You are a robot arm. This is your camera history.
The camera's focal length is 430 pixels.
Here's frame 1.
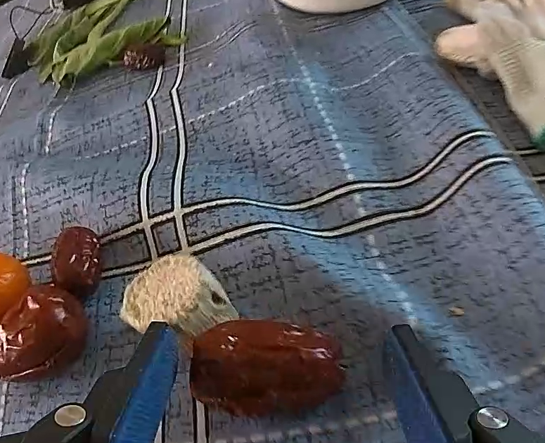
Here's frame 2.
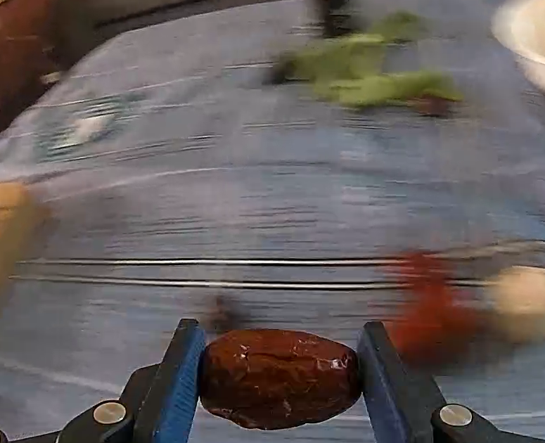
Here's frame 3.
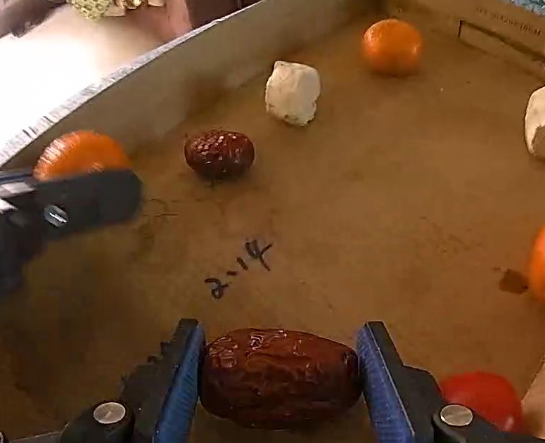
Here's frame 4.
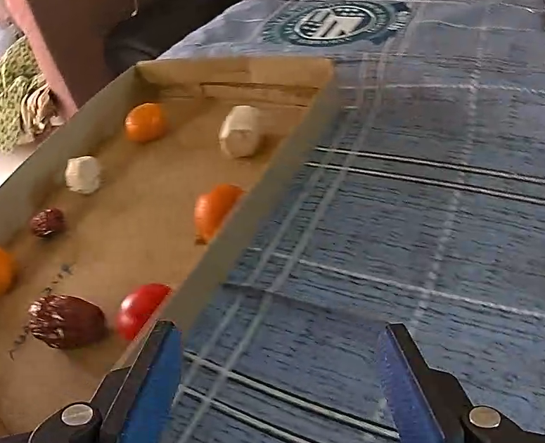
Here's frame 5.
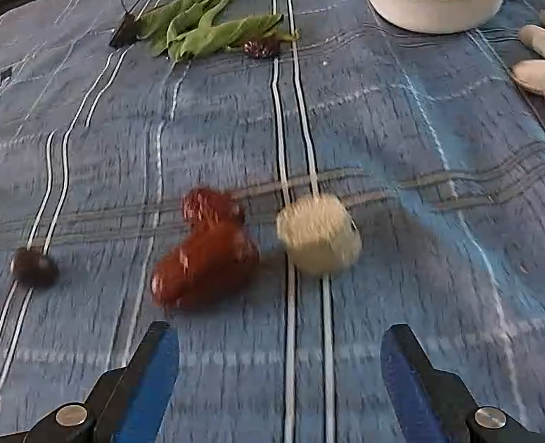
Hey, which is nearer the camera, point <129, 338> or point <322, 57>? point <129, 338>
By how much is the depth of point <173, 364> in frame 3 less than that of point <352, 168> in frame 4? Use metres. 0.164
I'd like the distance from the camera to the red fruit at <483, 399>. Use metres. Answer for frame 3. 0.093
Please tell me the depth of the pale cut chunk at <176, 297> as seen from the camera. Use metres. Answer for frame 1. 0.127
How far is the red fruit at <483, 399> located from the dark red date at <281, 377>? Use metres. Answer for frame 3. 0.052
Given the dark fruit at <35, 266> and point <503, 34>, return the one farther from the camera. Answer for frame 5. point <503, 34>
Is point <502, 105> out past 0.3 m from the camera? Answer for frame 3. no
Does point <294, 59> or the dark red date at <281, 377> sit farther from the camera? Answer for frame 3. point <294, 59>
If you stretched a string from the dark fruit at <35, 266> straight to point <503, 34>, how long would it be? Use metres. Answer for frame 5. 0.354
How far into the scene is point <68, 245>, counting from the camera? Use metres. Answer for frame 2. 0.301
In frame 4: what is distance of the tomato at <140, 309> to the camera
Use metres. 0.186
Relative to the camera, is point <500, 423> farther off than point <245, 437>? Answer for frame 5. no
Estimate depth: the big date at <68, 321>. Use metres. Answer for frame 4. 0.197
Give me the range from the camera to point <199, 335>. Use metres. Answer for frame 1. 0.122
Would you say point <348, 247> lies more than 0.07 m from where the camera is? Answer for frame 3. yes
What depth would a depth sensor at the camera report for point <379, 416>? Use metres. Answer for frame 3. 0.088
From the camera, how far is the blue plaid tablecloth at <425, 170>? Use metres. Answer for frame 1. 0.160
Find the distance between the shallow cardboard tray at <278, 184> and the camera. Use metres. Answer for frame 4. 0.238
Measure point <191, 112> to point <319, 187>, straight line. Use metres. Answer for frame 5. 0.114
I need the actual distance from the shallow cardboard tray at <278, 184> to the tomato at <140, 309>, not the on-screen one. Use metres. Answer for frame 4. 0.101
